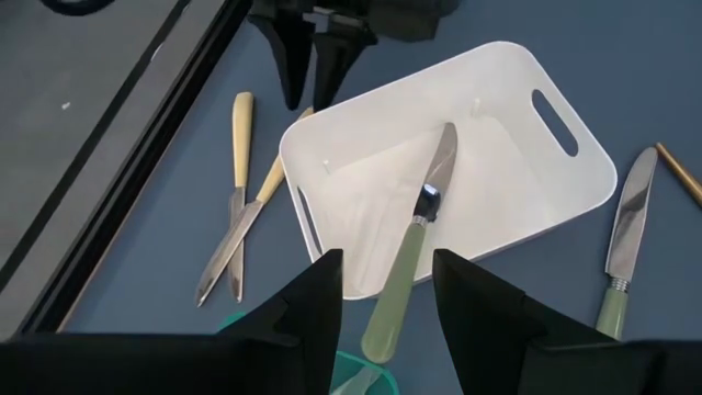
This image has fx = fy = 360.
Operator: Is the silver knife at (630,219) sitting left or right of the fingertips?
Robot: It's right for the silver knife at (630,219).
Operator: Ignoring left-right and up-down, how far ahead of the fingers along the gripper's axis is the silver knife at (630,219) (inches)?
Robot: 6.2 inches ahead.
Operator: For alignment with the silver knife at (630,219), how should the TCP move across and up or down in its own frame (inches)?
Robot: Move the gripper 8.1 inches right and 2.0 inches down.
